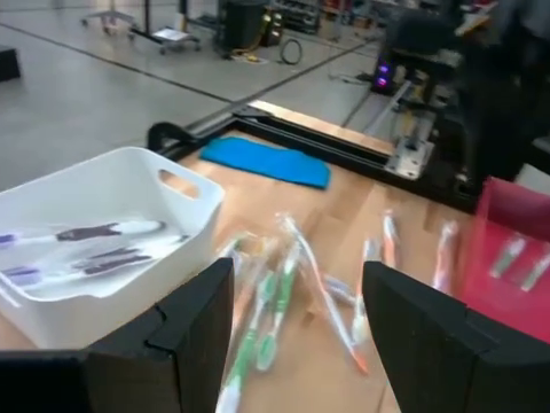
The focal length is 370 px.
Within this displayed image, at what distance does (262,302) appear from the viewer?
1.154ft

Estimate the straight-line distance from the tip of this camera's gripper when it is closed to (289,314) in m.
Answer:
0.257

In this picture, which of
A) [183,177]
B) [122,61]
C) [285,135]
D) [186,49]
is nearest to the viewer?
[183,177]

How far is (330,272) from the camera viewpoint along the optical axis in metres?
0.414

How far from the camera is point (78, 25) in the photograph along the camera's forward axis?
417.0 cm

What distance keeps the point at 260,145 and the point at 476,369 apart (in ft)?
1.960

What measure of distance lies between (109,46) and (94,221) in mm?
4061

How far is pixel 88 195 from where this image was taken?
0.367 meters

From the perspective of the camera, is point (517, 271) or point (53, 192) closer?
point (53, 192)

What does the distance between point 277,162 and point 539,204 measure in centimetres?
38.1

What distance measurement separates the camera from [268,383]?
0.959 feet

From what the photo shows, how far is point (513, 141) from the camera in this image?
27.7 centimetres

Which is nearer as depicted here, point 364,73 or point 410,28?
point 410,28

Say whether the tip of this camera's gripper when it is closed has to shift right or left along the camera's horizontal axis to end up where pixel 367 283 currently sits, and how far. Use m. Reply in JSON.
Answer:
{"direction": "right", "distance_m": 0.018}

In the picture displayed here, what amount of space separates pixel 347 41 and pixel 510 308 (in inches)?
215.76

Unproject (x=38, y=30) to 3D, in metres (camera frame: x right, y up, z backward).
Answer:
(-2.454, 1.823, -3.761)

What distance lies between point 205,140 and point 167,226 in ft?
0.759

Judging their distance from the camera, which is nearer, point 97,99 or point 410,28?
point 410,28

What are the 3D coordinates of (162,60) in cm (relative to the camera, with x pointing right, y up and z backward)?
(-112.8, 145.6, -367.4)

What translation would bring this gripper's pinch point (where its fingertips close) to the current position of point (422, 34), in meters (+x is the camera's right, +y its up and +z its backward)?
(0.095, 0.139, -0.150)

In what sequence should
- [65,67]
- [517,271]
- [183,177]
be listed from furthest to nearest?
[65,67]
[517,271]
[183,177]

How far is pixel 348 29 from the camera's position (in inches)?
207.88

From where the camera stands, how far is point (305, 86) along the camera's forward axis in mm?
3761

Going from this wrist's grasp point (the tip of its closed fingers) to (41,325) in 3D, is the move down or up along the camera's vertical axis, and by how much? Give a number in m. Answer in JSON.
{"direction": "down", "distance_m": 0.062}

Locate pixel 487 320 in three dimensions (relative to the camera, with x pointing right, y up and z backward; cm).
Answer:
(4.0, -2.2, -7.0)

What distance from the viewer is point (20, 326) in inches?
11.06

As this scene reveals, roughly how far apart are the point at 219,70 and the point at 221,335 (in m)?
3.920
